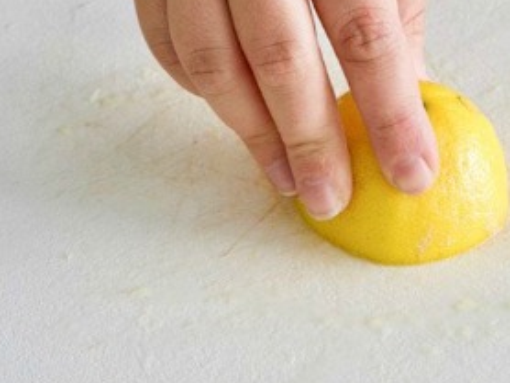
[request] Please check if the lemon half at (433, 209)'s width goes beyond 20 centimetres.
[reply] no
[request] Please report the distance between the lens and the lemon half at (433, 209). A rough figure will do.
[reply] Measured from the camera, the lemon half at (433, 209) is 83 centimetres away.
